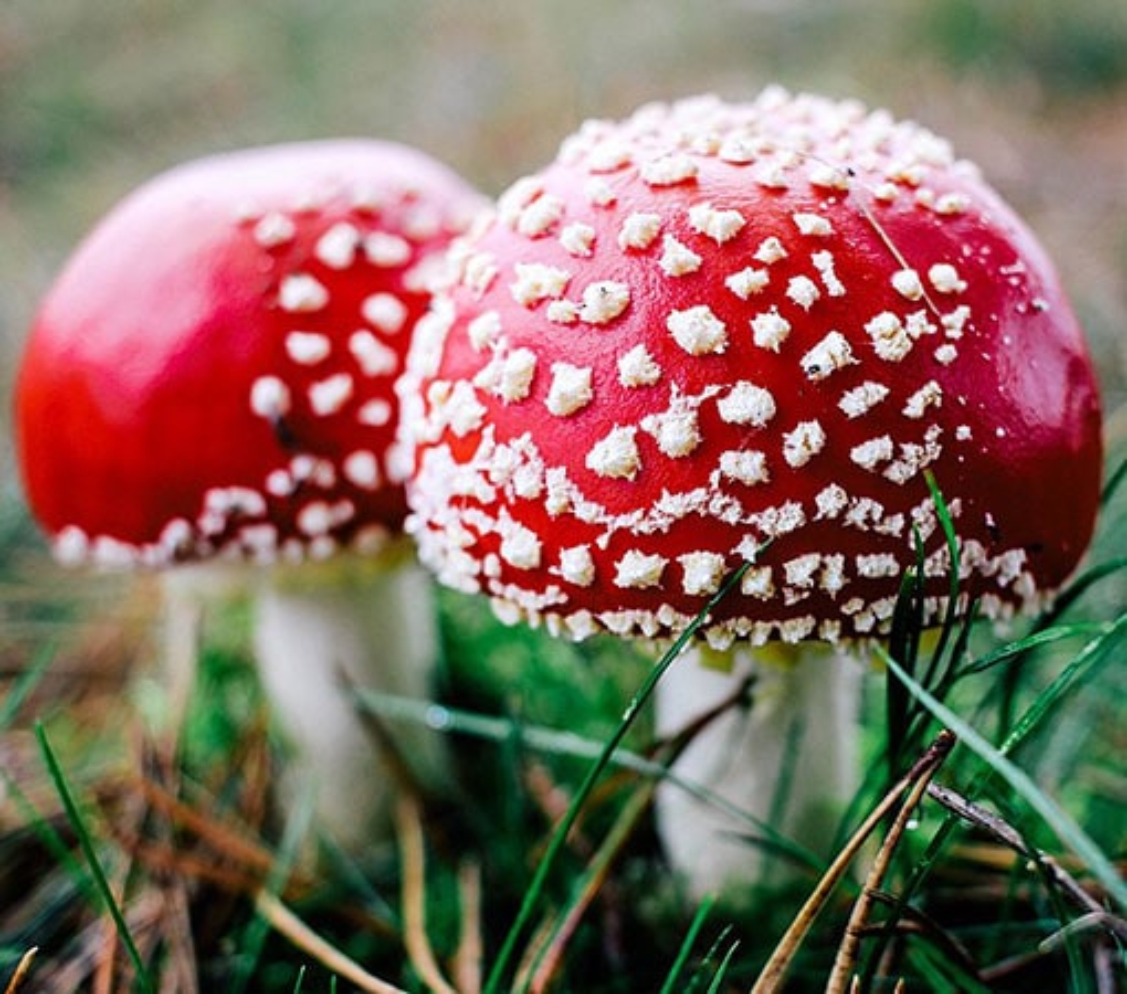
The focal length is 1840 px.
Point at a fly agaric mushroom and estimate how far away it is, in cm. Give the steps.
Location: (748, 420)
Opposite edges: (675, 864), (847, 102)
Span in the image = sqrt((847 - 675)^2 + (864 - 102)^2) = 781 px
Real span ≈ 8.0 cm
Depth = focal length * real span / span in the image = 1840 * 8.0 / 781 = 18.8 cm
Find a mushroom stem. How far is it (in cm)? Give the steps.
Location: (339, 661)
Opposite edges: (341, 559), (359, 849)
Span in the image = sqrt((359 - 341)^2 + (849 - 559)^2) = 291 px
Real span ≈ 4.1 cm
Depth = focal length * real span / span in the image = 1840 * 4.1 / 291 = 25.9 cm
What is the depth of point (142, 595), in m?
0.332
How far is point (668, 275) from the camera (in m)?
0.188
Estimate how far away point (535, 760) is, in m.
0.263
